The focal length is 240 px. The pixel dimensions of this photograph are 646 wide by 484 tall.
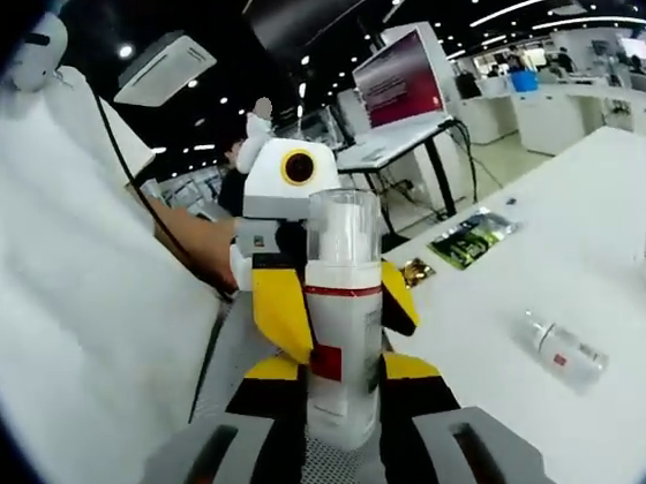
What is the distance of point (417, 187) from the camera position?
1.967 metres

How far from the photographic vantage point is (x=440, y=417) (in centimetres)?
5.2

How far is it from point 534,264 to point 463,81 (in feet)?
11.799

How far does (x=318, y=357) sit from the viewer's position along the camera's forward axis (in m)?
0.092

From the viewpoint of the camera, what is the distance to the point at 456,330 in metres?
0.248

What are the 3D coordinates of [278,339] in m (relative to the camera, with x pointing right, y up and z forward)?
(-0.018, -0.037, 0.087)

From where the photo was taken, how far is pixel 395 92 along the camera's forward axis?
555 mm

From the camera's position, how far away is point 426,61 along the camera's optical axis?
40.3cm

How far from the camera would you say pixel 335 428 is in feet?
0.289

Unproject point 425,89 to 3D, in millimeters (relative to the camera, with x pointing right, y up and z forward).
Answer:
(230, 363, 454)

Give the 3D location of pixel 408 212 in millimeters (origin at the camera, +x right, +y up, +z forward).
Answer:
(757, 265, 2057)

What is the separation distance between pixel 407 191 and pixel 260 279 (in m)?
2.223

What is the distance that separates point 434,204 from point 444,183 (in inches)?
52.30

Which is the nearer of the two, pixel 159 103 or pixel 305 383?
pixel 305 383

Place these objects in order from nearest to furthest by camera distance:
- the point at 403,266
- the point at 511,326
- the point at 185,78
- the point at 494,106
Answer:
the point at 511,326
the point at 403,266
the point at 185,78
the point at 494,106

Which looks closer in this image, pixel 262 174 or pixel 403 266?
pixel 262 174

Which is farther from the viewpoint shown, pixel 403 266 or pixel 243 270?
pixel 403 266

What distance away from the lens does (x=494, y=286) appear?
265 mm

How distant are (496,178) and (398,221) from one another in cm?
117.7

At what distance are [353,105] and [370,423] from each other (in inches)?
211.17

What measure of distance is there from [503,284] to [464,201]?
1.970 m

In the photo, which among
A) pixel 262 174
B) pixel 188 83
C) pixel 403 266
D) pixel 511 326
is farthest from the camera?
pixel 188 83

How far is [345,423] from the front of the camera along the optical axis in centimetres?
8.6
